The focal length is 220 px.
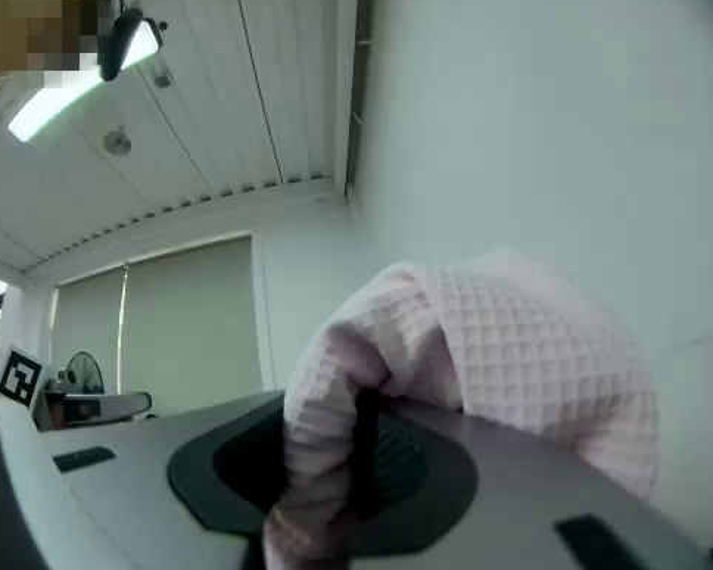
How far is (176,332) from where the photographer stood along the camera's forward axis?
165.5 centimetres

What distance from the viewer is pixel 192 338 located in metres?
1.66

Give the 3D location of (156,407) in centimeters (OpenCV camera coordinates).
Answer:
(-178.7, 115.0, 140.6)

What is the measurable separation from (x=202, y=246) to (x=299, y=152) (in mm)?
1363

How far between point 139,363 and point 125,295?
802mm

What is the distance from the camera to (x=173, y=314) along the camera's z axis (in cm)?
170.1

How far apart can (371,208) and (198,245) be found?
69.07 inches

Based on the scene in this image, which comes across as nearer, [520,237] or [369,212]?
[520,237]

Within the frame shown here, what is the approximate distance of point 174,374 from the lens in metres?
1.53

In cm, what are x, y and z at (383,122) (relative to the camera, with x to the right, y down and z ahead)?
(18.0, -93.0, 112.7)

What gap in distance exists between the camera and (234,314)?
178.1 centimetres

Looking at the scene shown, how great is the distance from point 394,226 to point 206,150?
161.6 centimetres

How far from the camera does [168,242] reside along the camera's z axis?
71.07 inches

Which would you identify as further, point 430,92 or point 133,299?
point 133,299

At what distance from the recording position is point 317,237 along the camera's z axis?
197.0cm

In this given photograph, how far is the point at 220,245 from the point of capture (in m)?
1.99

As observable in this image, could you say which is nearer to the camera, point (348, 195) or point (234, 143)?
point (234, 143)
